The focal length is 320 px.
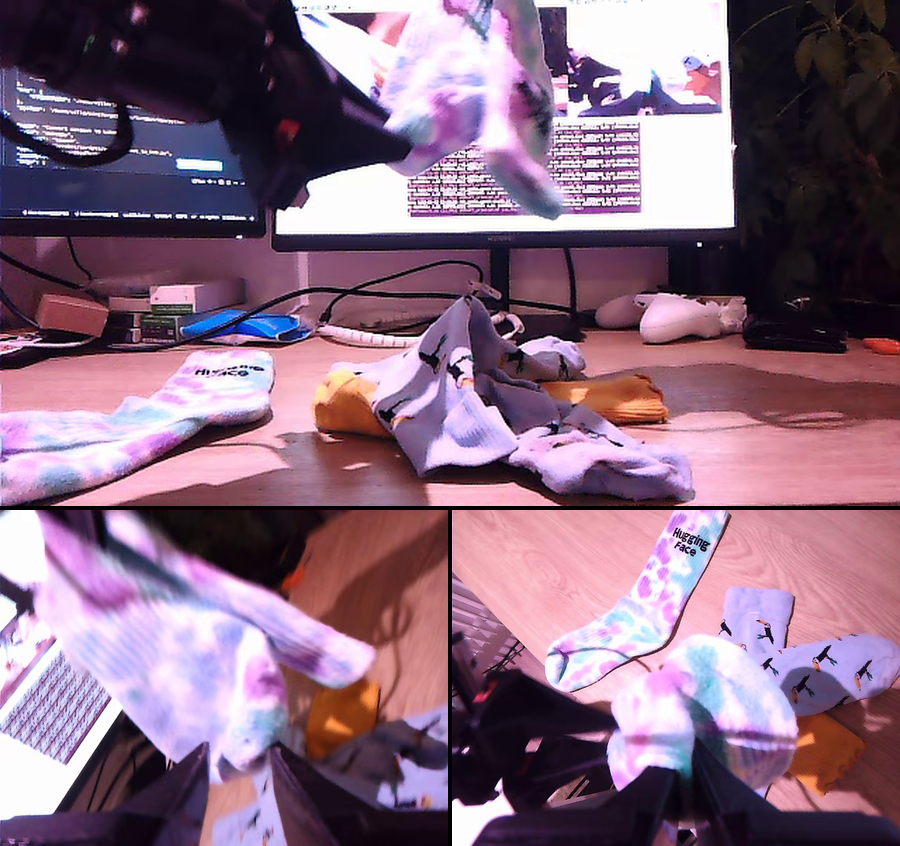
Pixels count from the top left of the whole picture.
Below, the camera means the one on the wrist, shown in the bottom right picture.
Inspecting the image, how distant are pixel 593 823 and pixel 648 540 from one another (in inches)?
17.03

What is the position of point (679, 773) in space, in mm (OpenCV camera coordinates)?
(0, 30, 101)

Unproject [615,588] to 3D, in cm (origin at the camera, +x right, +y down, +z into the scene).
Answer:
(-9.0, -12.4, 43.3)

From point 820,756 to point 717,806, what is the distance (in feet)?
0.952

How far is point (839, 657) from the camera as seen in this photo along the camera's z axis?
0.325m

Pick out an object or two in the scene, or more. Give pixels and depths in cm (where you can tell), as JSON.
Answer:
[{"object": "matching tie-dye sock", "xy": [641, 623]}, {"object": "mustard-yellow sock", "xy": [823, 751], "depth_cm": 33.0}]

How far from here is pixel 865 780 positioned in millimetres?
330

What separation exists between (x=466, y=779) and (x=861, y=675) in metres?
0.353

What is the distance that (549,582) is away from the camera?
1.516 feet

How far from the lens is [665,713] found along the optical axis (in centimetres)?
11.2

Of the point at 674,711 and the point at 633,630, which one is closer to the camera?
the point at 674,711

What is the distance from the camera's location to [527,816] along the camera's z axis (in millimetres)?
56

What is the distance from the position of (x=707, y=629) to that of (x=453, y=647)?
27.2cm

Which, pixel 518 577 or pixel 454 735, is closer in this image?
pixel 454 735

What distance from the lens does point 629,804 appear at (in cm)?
7.9

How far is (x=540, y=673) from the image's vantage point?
1.341m

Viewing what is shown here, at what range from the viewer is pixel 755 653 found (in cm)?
36.3

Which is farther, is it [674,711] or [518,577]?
[518,577]
